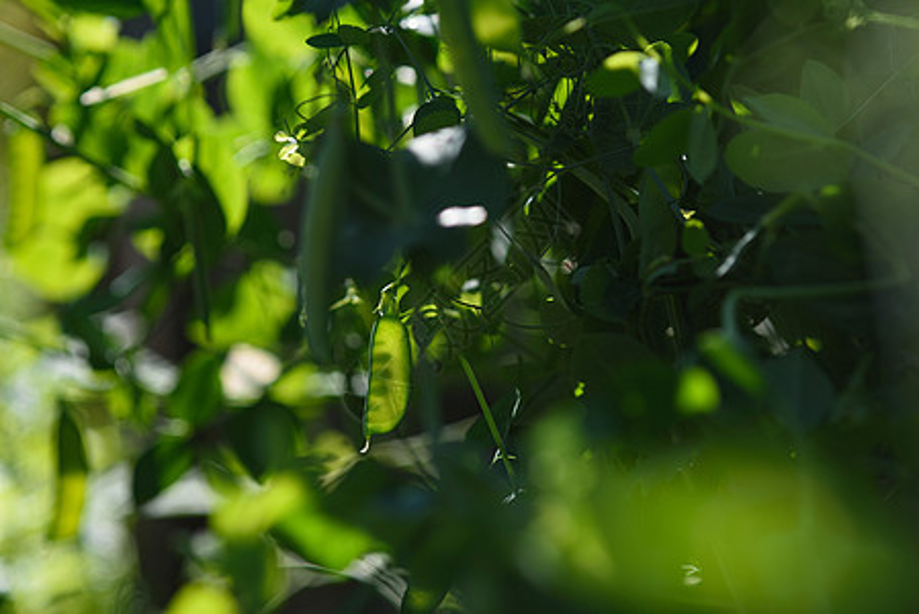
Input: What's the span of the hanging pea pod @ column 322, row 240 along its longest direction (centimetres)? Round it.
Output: 8 cm.
